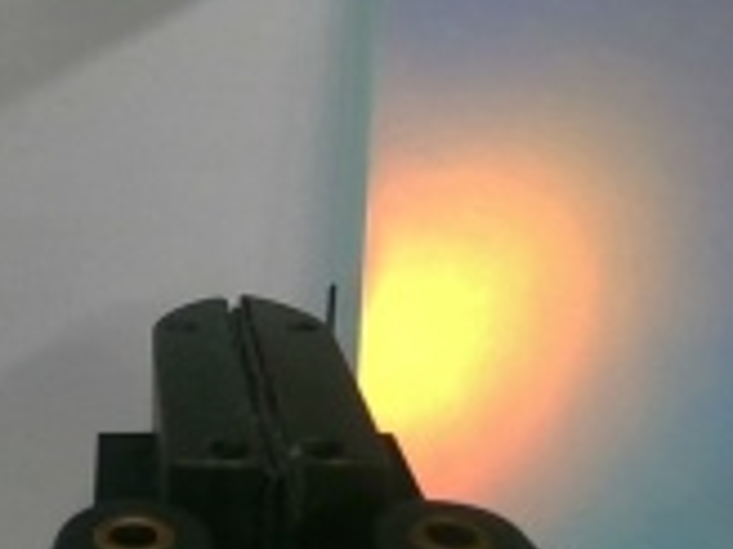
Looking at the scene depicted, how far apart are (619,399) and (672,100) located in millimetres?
54

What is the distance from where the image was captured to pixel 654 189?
0.15 metres

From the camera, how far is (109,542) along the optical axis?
0.225 ft

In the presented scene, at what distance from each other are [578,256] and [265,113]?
0.153ft

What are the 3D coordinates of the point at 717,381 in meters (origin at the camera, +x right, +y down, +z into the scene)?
(0.042, 0.014, 0.134)

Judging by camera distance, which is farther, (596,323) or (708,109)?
(708,109)

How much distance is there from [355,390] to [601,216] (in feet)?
0.23

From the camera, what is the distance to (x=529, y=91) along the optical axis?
6.10 inches

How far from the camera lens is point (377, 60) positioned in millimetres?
151

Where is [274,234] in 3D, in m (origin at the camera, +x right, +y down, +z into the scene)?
(-0.013, -0.005, 0.130)

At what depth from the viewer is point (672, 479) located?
0.12 meters

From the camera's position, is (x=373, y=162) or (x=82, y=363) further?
(x=373, y=162)

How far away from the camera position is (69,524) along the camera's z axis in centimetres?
6.9

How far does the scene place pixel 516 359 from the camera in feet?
0.42

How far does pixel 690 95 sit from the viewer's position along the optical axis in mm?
162

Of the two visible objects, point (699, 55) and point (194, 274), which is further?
point (699, 55)

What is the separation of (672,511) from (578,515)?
0.038ft
